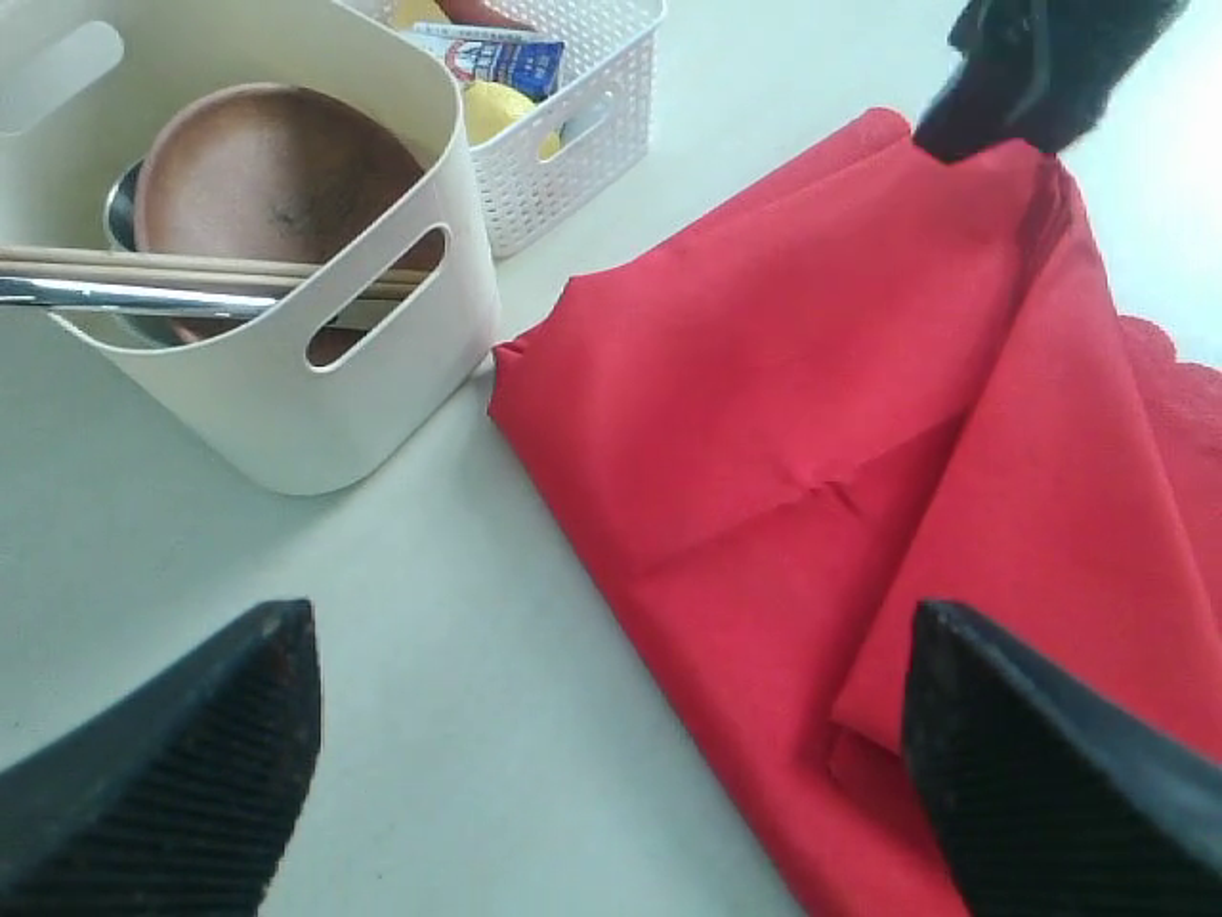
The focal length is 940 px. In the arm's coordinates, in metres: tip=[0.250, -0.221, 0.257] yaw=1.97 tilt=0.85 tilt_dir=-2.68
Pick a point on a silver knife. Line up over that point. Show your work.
Silver knife: at (115, 295)
Where the gripper would land: (662, 839)
Gap right in the picture ~ -0.191 m
Gap up in the picture ~ 0.173 m
Picture right, in the arm's axes = (cos(yaw), sin(yaw)) = (cos(1.97), sin(1.97)) = (-0.389, 0.921)
Picture up, in the arm's axes = (-sin(yaw), cos(yaw)) = (-0.921, -0.389)
Move = gap right * picture right + gap up * picture up = -0.191 * (-0.389, 0.921) + 0.173 * (-0.921, -0.389) = (-0.085, -0.243) m
Goal = tip + move = (0.250, -0.221) + (-0.085, -0.243) = (0.165, -0.464) m
Length of the move = sqrt((-0.085)**2 + (-0.243)**2) = 0.257 m
Lined up before the move (within 0.02 m)? 0.257 >= 0.02, so no
